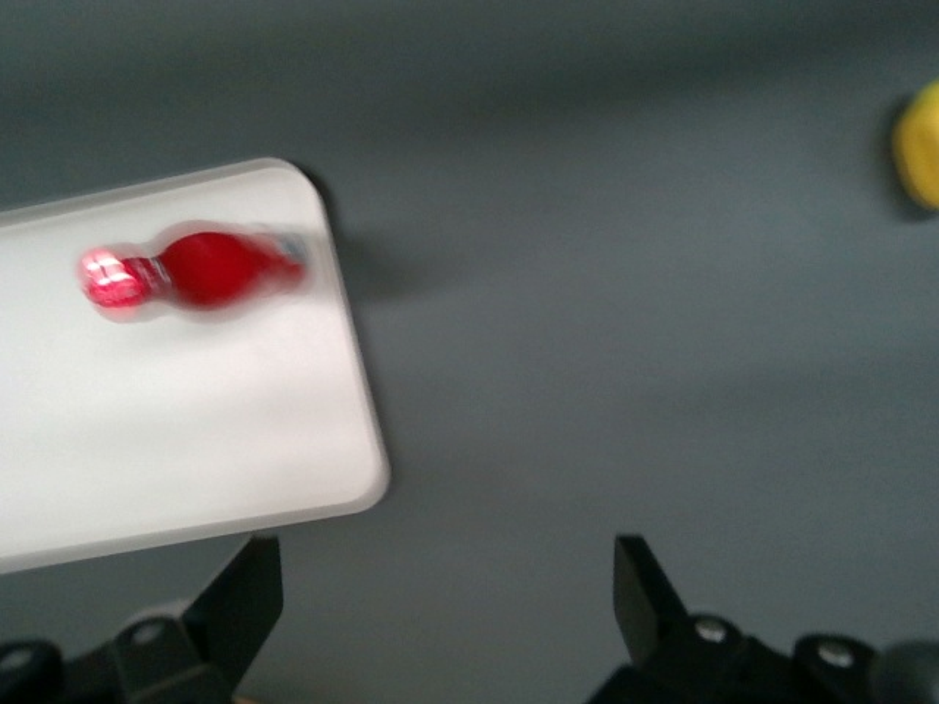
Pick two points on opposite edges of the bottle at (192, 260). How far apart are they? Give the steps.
Real size ≈ 3.7 cm
Edge pixels: (192, 233), (192, 307)
Apparent size = 307 − 233 = 74 px
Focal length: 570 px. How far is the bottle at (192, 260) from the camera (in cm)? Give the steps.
Distance = focal length × real size / apparent size = 570 × 3.7 / 74 = 28.5 cm
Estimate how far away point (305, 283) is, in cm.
42.1
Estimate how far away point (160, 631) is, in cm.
9.7
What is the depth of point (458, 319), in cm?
42.9
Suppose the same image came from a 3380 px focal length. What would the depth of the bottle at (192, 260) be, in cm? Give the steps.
Distance = focal length × real size / apparent size = 3380 × 3.7 / 74 = 169.0 cm
